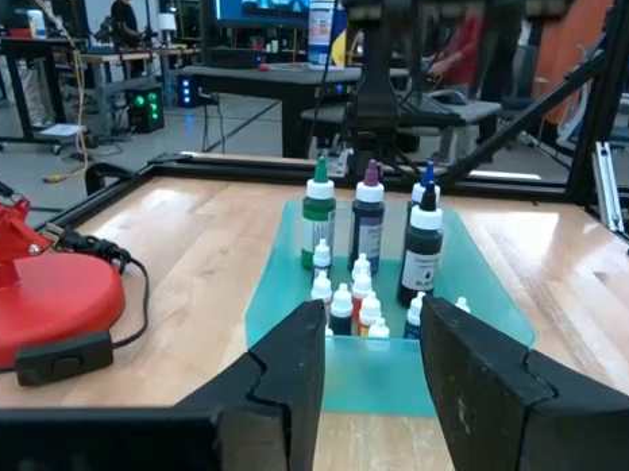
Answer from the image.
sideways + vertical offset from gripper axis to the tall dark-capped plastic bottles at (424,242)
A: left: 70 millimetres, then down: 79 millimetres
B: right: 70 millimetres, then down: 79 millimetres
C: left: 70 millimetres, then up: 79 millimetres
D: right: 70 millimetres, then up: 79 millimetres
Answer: B: right: 70 millimetres, then down: 79 millimetres
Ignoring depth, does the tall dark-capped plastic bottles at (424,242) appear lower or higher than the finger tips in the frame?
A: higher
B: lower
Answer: A: higher
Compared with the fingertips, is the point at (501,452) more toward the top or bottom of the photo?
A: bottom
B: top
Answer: A: bottom
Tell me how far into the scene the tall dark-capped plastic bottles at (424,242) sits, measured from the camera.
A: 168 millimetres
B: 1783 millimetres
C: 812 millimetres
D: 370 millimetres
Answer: D: 370 millimetres
